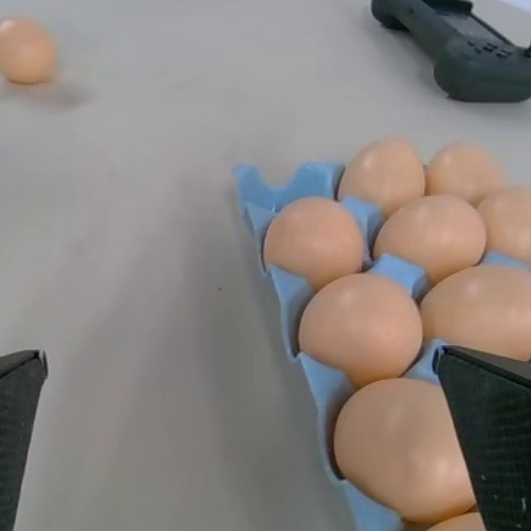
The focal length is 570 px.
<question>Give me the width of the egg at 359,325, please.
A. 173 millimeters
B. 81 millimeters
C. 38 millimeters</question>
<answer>C.</answer>
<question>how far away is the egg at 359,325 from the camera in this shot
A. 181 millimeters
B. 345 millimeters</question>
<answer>A.</answer>
